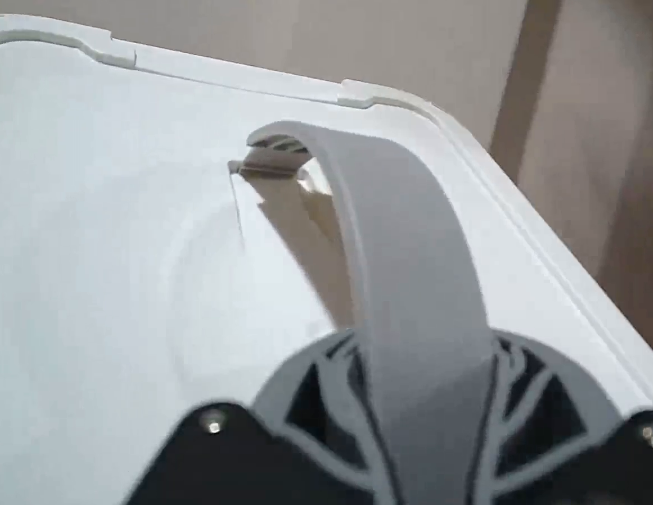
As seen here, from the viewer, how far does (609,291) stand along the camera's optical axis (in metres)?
1.487

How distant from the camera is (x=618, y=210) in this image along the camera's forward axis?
1.429 meters

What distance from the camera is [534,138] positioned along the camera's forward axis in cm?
138.5

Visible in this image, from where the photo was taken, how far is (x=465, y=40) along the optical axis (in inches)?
45.23

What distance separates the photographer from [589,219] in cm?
143.7

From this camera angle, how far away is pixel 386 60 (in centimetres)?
116.8

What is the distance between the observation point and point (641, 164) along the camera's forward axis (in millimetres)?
1395

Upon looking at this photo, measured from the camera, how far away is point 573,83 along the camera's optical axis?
4.420 ft

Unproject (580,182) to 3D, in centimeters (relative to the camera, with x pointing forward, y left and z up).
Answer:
(141.3, -69.0, 17.8)

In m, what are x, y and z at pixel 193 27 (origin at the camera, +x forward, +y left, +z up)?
(1.322, 0.340, 0.538)

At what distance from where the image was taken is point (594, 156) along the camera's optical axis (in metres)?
1.394
